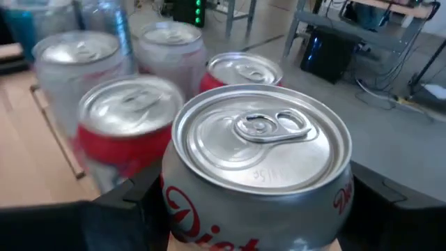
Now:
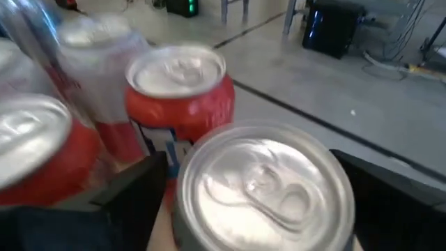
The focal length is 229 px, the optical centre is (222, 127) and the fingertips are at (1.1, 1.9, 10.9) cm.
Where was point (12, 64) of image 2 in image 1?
[116, 50]
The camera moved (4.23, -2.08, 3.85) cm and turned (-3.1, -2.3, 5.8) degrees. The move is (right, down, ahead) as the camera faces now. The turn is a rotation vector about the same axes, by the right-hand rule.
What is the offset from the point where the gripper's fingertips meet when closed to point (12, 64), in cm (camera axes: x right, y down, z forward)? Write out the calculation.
Same point in image 1: (116, 50)
Lens distortion: small
With the camera's turn undone = (116, 50) rotated by (3.1, 2.3, -5.8) degrees = (117, 48)
Parallax in x = 117 - 12 = 105 px
Pixels from centre = 117 - 222 = -105 px
Depth = (focal length · move right - pixels from centre · move ahead) / parallax = (229 · 4.23 - (-105) · 3.85) / 105 = (968.67 - (-404.25)) / 105 = 1372.92 / 105 = 13.1 cm
Right of the camera ≈ -12.2 cm
Down from the camera ≈ -3.6 cm
Offset = (right, down, depth) - fingertips = (-12.2, -3.6, 13.1) - (1.1, 1.9, 10.9) = (-13.3, -5.5, 2.2) cm
Between the fingers? no
